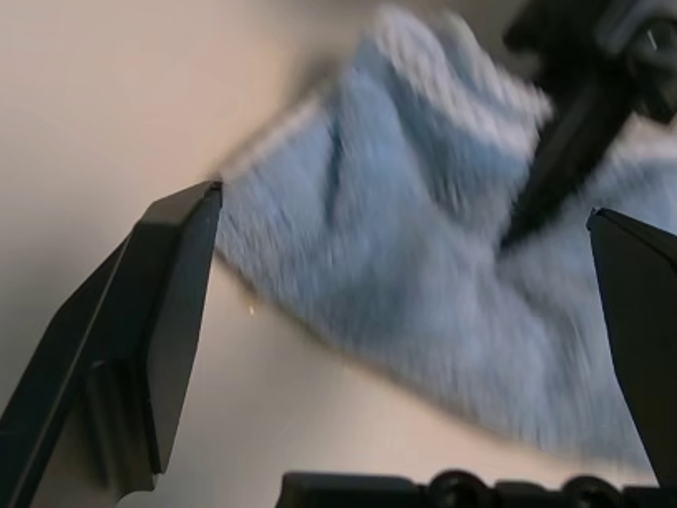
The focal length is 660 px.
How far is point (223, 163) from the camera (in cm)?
22.2
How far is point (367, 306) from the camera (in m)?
0.200
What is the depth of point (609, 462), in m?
0.202
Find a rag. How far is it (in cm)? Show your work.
Position in the image: (402, 253)
Endpoints: (401, 382), (539, 136)
Size in pixels = sqrt((539 - 401)^2 + (382 - 136)^2) = 282 px
Real size: about 9.1 cm
Distance from the camera = focal length * real size / size in pixels = 660 * 9.1 / 282 = 21.3 cm
